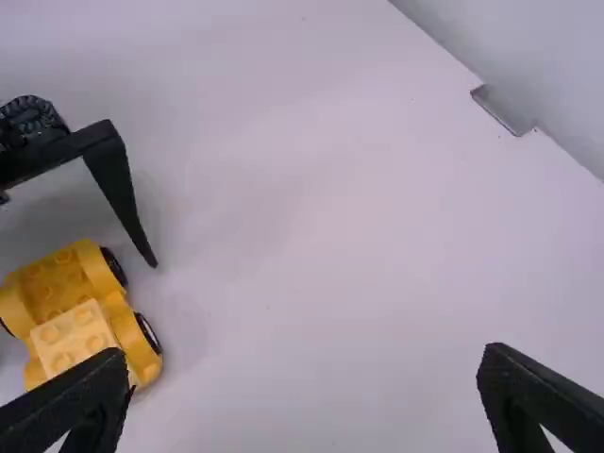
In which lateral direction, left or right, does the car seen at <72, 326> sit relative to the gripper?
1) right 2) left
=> 2
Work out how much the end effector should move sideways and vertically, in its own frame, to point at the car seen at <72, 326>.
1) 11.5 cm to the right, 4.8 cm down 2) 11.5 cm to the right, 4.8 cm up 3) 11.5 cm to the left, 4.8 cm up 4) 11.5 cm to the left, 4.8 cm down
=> 4
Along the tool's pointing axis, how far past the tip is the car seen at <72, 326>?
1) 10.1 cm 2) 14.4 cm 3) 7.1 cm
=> 3
